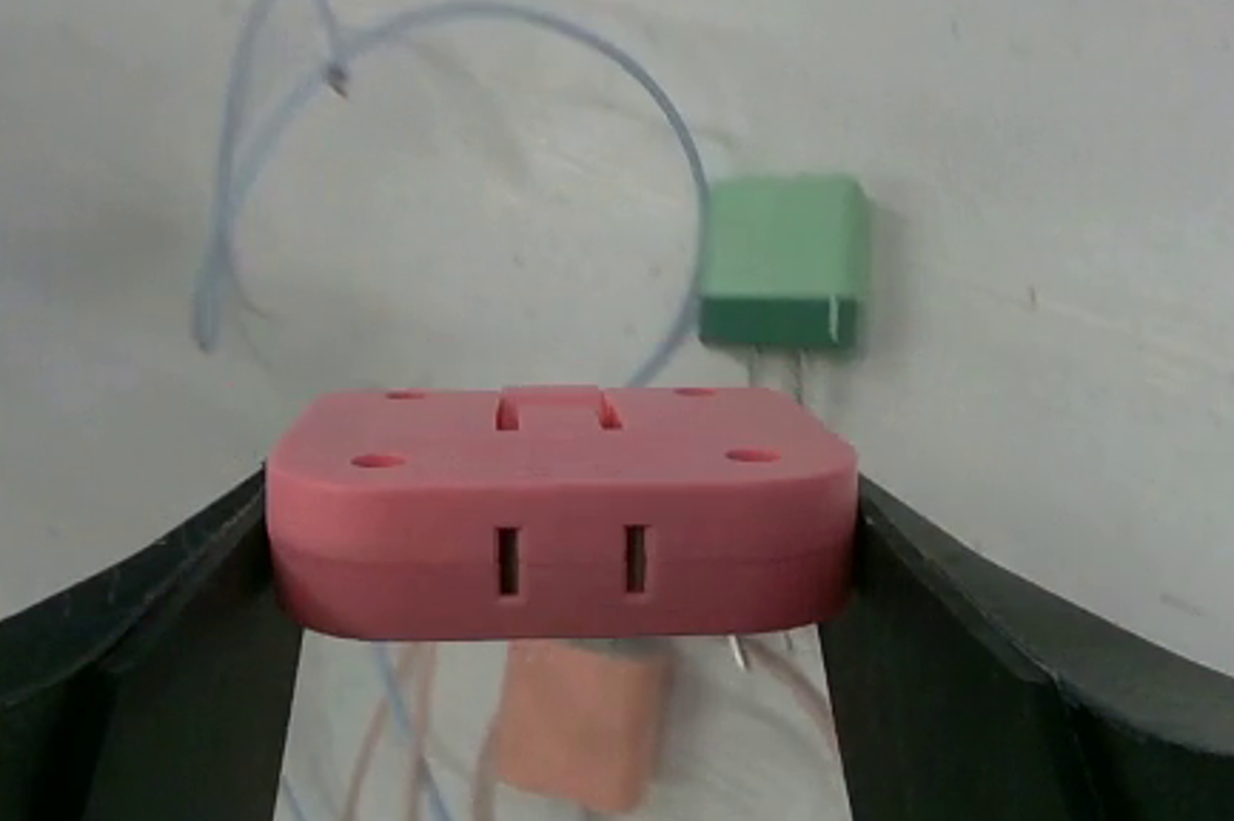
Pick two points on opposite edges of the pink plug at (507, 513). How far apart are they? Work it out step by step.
Physical size ≈ 5.9 cm
Opposite edges: (269, 518), (853, 508)
Size in the image = √((853 − 269)² + (518 − 508)²) = 584 px
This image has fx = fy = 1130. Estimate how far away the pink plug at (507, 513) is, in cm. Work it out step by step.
Distance from the camera = focal length × physical size ÷ size in the image = 1130 × 5.9 ÷ 584 = 11.4 cm
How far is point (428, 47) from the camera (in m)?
0.360
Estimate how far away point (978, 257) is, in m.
0.292
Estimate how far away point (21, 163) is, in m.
0.426
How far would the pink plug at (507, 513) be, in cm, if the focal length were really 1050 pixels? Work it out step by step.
Distance from the camera = focal length × physical size ÷ size in the image = 1050 × 5.9 ÷ 584 = 10.6 cm
